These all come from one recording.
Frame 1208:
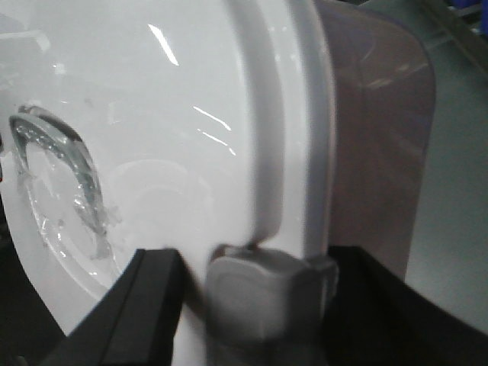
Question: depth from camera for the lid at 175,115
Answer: around 9.8 cm

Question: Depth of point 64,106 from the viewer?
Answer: around 13.7 cm

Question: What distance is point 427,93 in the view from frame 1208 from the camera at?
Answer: around 14.6 cm

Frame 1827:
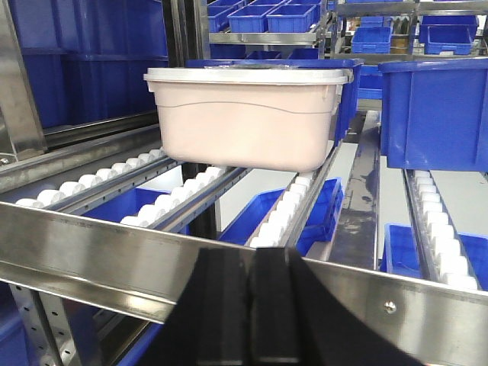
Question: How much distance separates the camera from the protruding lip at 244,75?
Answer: around 52.0 cm

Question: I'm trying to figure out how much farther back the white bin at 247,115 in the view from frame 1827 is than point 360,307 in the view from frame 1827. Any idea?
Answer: around 26.6 cm

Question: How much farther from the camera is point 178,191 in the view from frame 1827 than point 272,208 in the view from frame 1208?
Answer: 42.7 cm

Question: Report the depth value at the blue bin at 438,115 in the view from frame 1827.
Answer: around 57.4 cm

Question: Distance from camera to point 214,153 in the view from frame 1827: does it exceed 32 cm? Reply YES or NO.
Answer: YES

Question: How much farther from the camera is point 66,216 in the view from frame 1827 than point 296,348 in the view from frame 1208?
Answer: 30.4 cm

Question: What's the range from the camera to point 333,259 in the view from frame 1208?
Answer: around 9.8 cm

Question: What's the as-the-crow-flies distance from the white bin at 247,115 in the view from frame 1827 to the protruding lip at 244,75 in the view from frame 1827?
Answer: around 5.9 cm

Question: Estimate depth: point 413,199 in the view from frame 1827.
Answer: around 52.8 cm

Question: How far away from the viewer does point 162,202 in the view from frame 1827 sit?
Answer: around 48.2 cm

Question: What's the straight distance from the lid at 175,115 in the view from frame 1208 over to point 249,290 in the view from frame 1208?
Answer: around 4.8 cm

